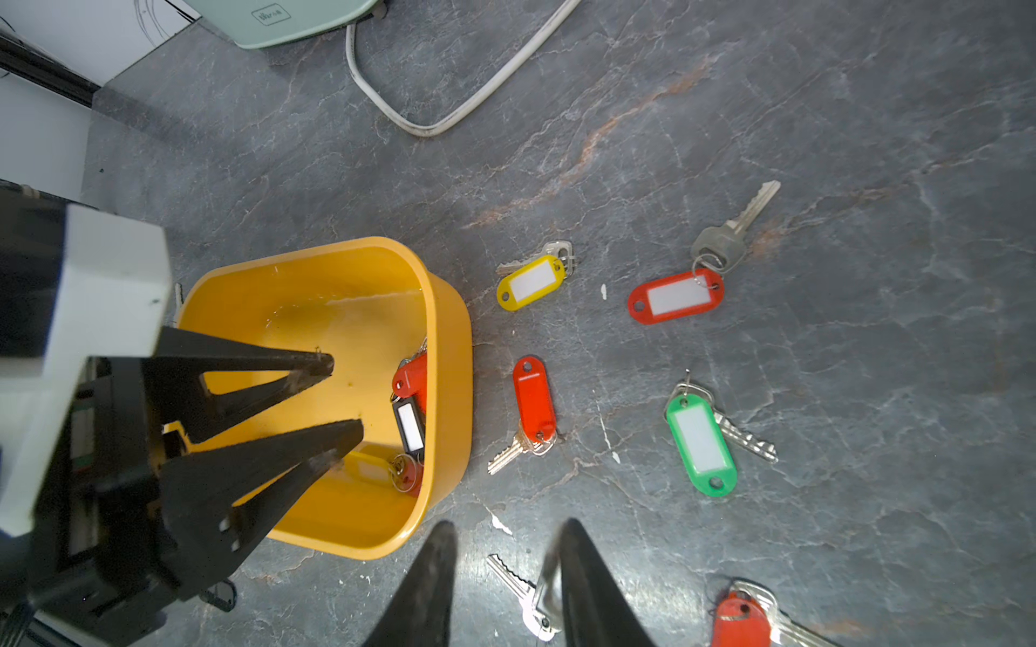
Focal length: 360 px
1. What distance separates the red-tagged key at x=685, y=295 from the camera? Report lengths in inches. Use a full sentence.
The z-distance from the camera to the red-tagged key at x=685, y=295 is 7.8 inches.
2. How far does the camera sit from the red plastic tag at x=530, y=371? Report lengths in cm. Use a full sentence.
The distance from the camera to the red plastic tag at x=530, y=371 is 23.0 centimeters.
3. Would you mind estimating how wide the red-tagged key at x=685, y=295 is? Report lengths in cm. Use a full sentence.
The physical width of the red-tagged key at x=685, y=295 comes out to 2.1 centimeters.
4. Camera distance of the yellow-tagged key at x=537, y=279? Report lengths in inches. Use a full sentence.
From where the picture was taken, the yellow-tagged key at x=537, y=279 is about 9.2 inches away.
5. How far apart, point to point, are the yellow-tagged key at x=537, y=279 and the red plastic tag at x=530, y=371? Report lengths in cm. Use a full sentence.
The yellow-tagged key at x=537, y=279 and the red plastic tag at x=530, y=371 sit about 5.5 centimeters from each other.
